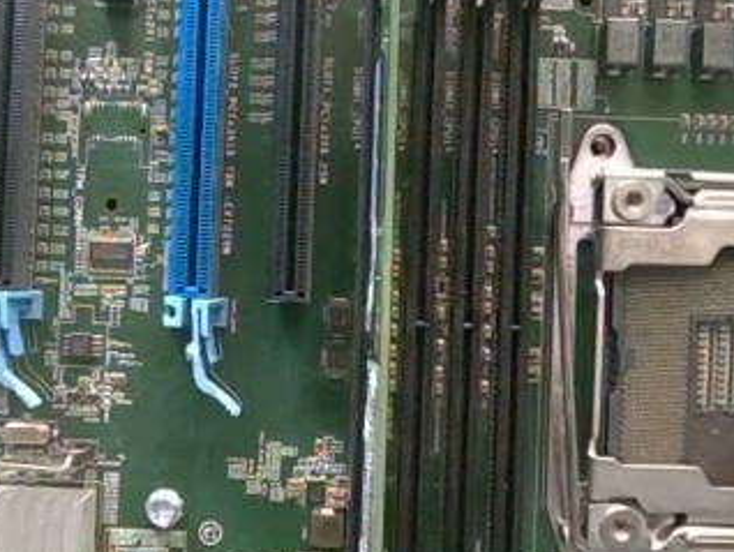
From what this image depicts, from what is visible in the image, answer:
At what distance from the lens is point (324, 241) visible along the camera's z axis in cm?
20.2

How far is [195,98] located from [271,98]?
18 millimetres

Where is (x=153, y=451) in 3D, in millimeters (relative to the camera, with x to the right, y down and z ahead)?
(-47, 39, 200)

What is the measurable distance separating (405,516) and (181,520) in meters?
0.05

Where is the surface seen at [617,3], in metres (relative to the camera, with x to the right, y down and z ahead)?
(0.056, -0.061, 0.206)

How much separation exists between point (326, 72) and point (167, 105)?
0.119 feet

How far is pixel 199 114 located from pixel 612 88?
92mm

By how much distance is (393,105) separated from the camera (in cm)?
19.6

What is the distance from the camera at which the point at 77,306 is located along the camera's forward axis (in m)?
0.20

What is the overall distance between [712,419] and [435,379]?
62mm

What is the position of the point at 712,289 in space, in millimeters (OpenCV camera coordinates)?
(76, 3, 203)

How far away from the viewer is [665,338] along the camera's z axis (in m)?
0.20

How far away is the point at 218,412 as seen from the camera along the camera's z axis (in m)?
0.20

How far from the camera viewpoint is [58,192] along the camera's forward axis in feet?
0.66

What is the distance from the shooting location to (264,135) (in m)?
0.20

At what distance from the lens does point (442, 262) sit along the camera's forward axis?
0.20 m

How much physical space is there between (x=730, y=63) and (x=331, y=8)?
0.09 meters

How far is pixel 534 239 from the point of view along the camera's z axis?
0.20m
